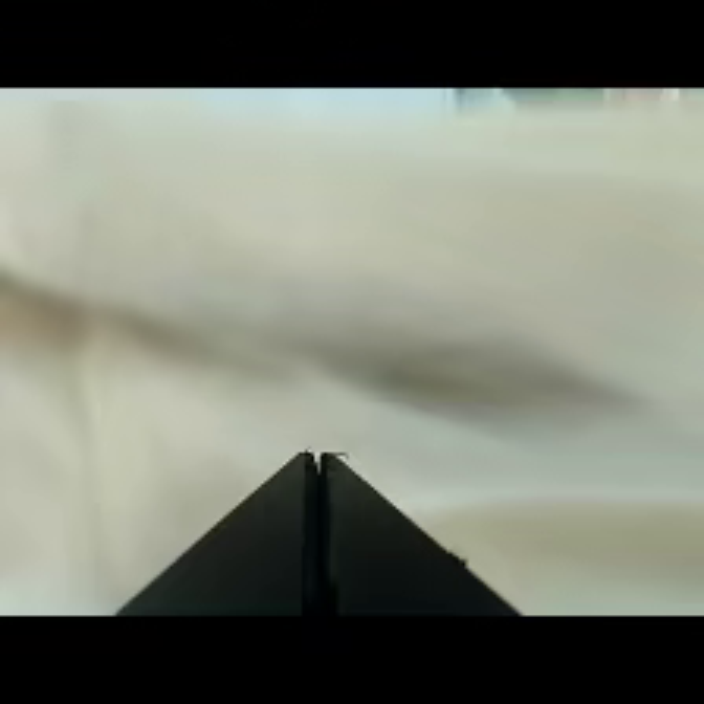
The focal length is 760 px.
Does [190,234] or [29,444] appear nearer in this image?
[29,444]

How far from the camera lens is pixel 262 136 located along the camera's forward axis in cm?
36.9

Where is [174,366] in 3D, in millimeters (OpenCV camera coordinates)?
(-66, 1, 323)

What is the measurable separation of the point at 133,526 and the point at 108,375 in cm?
6.3

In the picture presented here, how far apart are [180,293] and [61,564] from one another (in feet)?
0.392

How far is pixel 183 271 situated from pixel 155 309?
0.94 inches

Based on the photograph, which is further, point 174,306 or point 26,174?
point 174,306

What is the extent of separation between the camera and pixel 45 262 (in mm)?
263

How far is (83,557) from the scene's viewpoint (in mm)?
284

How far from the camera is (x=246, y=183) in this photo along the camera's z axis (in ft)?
1.185

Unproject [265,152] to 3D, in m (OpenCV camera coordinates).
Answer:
(-0.031, -0.104, 0.372)

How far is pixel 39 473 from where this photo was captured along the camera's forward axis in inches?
10.43

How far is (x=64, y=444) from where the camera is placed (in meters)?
0.274

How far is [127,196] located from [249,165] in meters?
0.085

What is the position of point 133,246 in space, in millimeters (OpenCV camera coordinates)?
(-77, -47, 299)

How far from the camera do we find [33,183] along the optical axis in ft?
0.840

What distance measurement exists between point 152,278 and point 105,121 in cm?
6.3

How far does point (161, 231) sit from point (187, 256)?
1.9cm

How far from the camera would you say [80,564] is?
28.3 centimetres

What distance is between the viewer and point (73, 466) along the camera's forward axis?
27.9 cm
